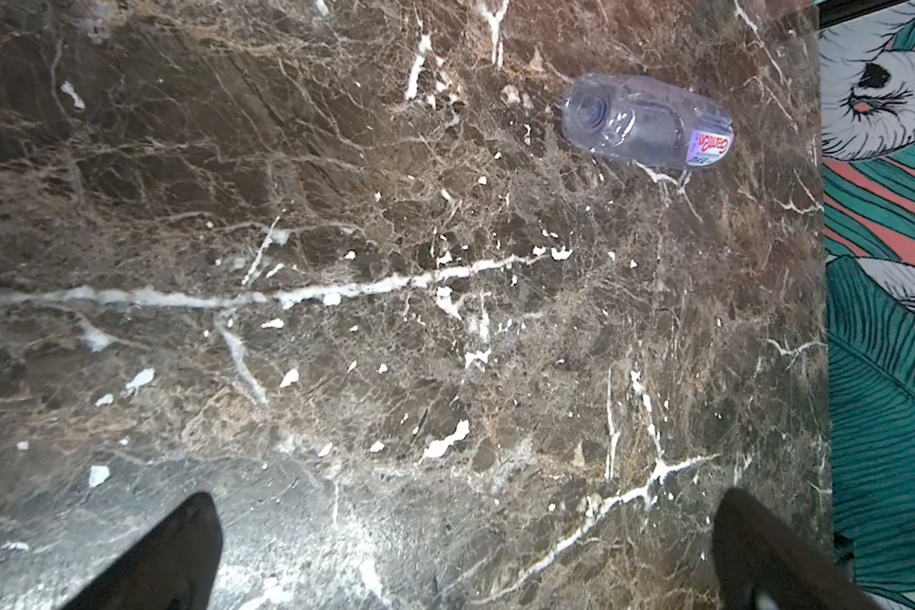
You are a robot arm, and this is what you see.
Before approaching the blue bottle, the arm must first move 10.6 centimeters to the right and 0.7 centimeters up.
Only counting the approach direction, the blue bottle is forward of the fingertip plane by 24.3 centimeters.
